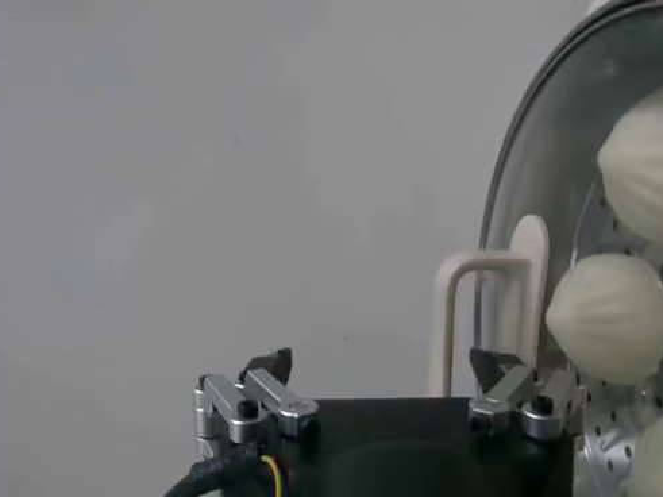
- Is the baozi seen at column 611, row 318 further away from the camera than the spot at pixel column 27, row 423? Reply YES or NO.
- NO.
